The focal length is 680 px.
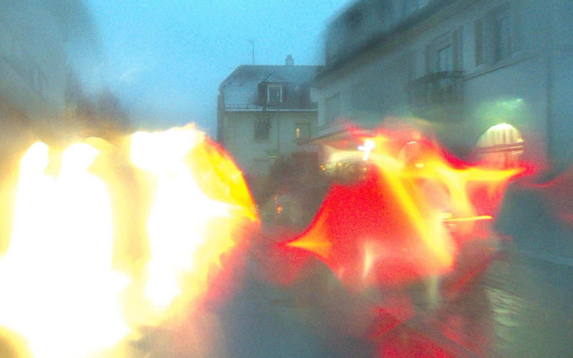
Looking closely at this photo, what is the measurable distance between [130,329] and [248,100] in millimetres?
44752

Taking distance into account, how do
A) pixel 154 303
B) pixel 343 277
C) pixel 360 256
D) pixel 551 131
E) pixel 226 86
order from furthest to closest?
pixel 226 86 > pixel 551 131 > pixel 343 277 > pixel 360 256 > pixel 154 303

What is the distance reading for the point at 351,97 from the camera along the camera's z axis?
34.4 meters

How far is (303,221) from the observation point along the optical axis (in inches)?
750

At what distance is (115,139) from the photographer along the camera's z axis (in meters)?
45.0

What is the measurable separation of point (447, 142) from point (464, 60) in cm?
326

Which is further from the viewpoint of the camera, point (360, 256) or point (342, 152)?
point (342, 152)

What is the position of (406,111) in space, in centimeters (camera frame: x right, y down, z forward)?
(484, -261, 2793)

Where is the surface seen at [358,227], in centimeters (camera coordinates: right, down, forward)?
(113, 72, 1081)

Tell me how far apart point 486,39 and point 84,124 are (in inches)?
1179

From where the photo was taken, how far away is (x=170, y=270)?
1204cm

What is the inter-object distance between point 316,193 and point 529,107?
644cm

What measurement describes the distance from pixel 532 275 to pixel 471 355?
442cm

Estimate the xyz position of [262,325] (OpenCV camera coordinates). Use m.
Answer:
(-0.26, 1.50, 7.31)

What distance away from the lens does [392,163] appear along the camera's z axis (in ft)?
96.1

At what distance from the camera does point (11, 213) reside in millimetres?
27248

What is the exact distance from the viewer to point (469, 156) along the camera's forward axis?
75.4ft

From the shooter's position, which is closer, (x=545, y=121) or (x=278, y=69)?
(x=545, y=121)

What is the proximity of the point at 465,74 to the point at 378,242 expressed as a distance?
14.5 meters

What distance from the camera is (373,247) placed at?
403 inches

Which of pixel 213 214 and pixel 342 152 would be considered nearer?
pixel 213 214

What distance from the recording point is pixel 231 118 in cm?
5052

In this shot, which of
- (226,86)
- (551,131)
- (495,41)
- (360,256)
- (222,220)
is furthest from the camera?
(226,86)
